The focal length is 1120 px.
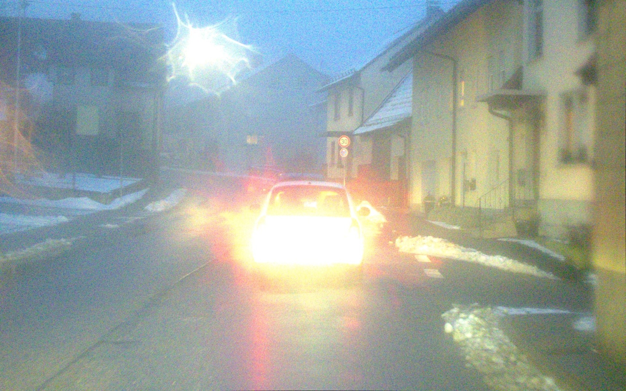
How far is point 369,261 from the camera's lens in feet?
49.7

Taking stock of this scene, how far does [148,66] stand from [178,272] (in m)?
51.7

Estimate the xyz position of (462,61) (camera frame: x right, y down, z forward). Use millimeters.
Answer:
(5194, -4427, 38294)

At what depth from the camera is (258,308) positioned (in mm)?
12622

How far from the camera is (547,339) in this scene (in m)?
10.0

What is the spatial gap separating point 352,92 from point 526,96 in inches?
1187

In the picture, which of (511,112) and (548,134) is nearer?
(548,134)

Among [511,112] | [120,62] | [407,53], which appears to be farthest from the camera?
[120,62]

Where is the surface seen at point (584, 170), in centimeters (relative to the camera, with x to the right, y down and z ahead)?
(598, -46, 2439)

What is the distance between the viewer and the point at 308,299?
49.0ft

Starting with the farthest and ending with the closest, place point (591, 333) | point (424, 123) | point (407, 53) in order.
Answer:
1. point (407, 53)
2. point (424, 123)
3. point (591, 333)

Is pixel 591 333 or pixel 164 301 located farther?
pixel 164 301

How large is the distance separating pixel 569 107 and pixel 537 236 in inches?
121

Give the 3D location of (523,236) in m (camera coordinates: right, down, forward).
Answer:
(5.16, 1.09, 27.13)

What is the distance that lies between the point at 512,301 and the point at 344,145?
42.0 meters

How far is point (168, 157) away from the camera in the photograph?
65.7 meters

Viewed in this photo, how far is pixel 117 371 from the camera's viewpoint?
8498 mm

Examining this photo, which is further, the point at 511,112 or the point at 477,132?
the point at 477,132

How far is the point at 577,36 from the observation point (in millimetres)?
25122

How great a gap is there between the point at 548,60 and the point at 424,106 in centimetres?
1830

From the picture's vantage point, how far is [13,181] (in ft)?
125

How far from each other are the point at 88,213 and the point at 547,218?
1504 centimetres

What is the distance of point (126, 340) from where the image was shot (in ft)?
34.0
